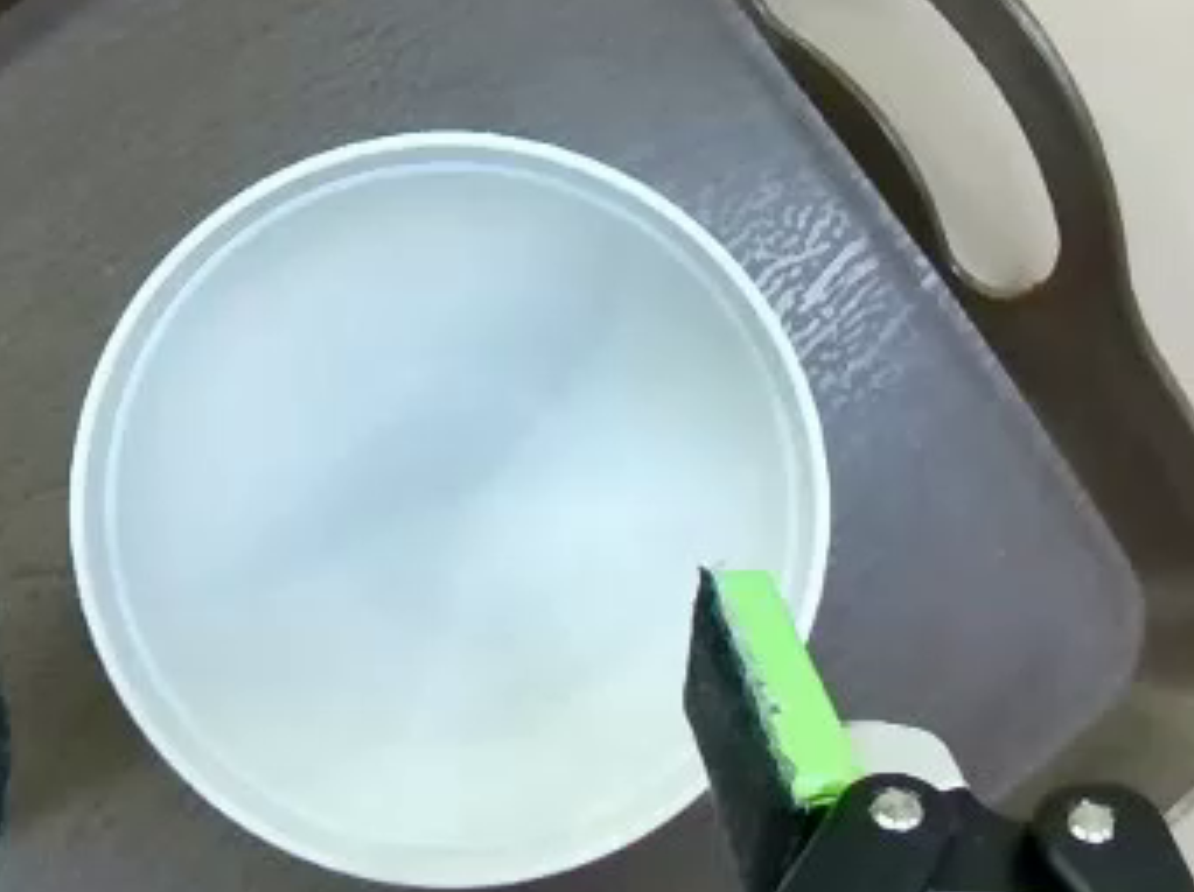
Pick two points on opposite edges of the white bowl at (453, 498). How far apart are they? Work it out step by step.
True span ≈ 11.4 cm
Edge pixels: (233, 820), (654, 188)
Span in the image = sqrt((654 - 233)^2 + (820 - 188)^2) = 759 px
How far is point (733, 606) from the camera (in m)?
0.127
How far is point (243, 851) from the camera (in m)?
0.230
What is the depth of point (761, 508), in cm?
19.3
